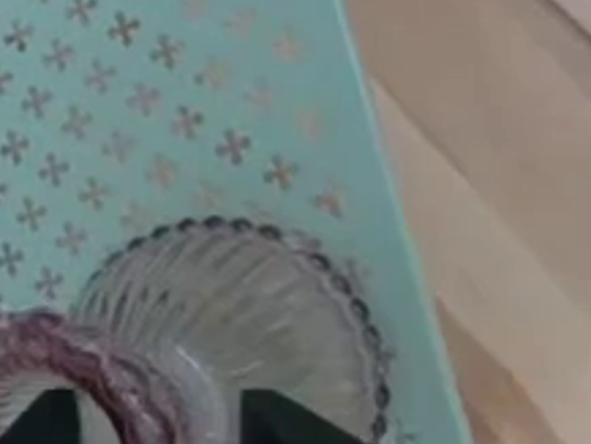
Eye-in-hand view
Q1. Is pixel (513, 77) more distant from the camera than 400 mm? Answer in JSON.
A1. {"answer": false}

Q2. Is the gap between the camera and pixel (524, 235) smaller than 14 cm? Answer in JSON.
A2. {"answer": false}

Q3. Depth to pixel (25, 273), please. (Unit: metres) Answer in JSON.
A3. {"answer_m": 0.193}

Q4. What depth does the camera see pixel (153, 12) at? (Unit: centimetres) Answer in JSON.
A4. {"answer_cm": 19.1}

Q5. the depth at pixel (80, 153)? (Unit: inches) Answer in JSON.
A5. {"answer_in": 7.6}

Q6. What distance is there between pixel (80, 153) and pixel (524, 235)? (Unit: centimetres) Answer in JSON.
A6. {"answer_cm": 16.7}

